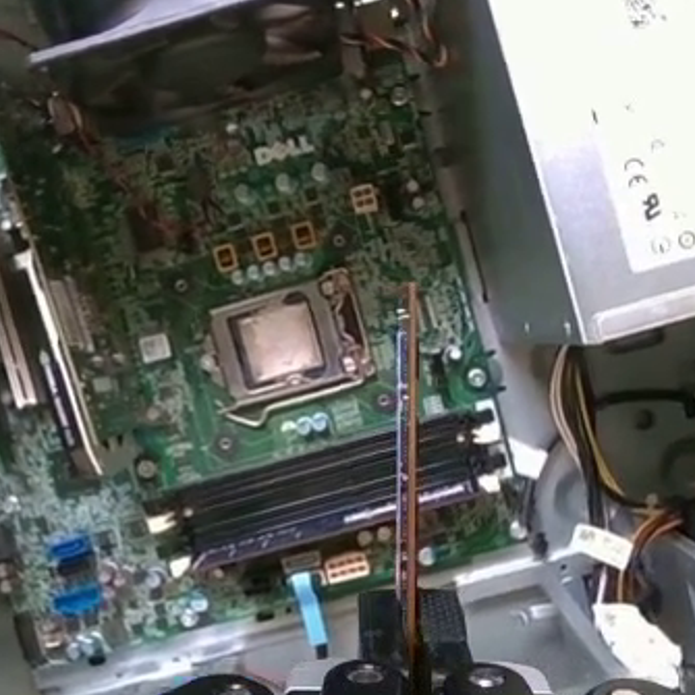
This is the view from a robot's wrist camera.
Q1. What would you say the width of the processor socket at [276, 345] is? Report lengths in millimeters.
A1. Roughly 68 millimeters.

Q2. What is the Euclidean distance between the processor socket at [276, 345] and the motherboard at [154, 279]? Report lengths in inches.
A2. Roughly 2.5 inches.

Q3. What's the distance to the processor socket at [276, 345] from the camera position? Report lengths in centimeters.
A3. Roughly 37.1 centimeters.

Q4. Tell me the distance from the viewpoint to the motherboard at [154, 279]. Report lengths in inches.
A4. Roughly 14.8 inches.

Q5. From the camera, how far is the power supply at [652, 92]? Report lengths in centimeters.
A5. Roughly 22.6 centimeters.

